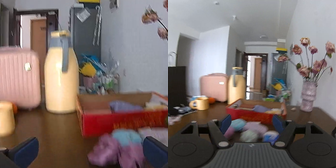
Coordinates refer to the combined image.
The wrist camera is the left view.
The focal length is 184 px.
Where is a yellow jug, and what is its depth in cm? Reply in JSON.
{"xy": [61, 79], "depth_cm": 67.7}
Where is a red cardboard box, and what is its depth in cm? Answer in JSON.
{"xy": [129, 123], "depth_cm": 51.3}
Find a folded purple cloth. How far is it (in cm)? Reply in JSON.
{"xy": [123, 105], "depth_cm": 66.3}
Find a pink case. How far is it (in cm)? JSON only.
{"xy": [6, 78], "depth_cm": 66.7}
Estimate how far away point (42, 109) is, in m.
0.737
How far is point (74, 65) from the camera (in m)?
0.699
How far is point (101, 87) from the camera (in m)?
2.485
